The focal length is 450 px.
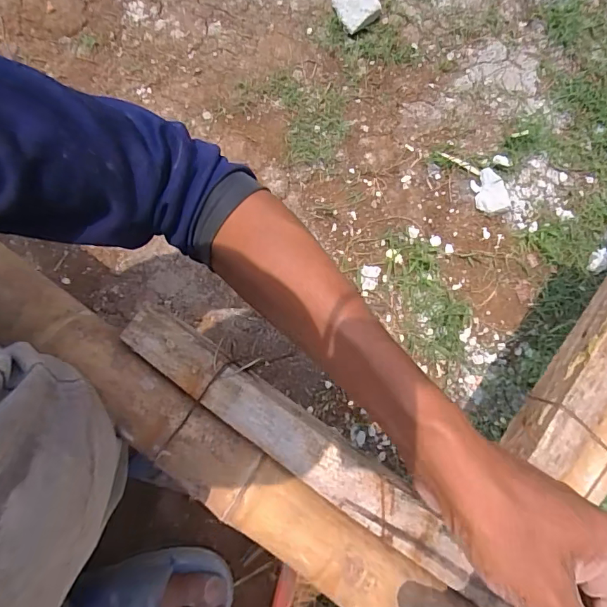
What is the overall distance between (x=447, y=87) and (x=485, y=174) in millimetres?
169

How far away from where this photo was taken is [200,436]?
38.6 cm

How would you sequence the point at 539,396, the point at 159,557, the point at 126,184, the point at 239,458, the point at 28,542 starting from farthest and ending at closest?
the point at 159,557 → the point at 539,396 → the point at 239,458 → the point at 126,184 → the point at 28,542

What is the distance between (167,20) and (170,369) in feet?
2.136

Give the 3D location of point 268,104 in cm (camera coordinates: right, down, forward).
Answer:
(-5.8, -33.9, 72.1)

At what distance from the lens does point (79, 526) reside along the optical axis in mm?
217

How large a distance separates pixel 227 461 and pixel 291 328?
13.1 centimetres

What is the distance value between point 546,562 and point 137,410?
11.33 inches

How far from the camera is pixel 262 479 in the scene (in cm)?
38.1

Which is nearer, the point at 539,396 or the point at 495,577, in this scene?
the point at 495,577

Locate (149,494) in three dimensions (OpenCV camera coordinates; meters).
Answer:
(-0.175, 0.212, 0.601)

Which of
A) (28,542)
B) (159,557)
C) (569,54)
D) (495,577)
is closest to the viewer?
(28,542)

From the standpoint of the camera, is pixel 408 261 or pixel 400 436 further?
pixel 408 261

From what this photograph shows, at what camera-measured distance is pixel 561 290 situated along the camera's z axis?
658 mm

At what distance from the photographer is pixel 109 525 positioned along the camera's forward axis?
0.582m

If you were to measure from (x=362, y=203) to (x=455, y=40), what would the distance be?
34.4cm

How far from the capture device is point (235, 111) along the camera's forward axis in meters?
0.717

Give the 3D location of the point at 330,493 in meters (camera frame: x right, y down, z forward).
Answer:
(0.024, 0.138, 0.377)

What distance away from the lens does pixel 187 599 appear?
544 mm

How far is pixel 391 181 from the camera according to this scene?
27.22 inches

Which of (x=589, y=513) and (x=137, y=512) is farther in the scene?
(x=137, y=512)

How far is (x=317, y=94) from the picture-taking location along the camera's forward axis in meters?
0.720

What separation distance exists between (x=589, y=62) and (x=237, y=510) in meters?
0.820
